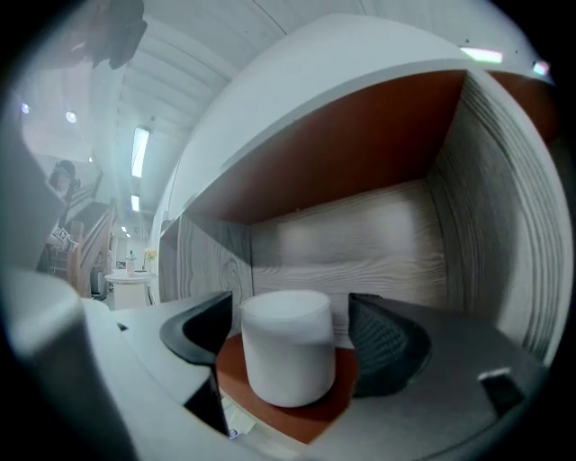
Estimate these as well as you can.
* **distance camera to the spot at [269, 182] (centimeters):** 14.5
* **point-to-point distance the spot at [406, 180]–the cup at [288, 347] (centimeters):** 21.6
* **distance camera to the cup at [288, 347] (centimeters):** 8.0
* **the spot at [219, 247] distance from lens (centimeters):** 20.8
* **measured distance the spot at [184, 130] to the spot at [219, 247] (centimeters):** 237.5
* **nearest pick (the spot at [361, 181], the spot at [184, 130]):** spot at [361, 181]
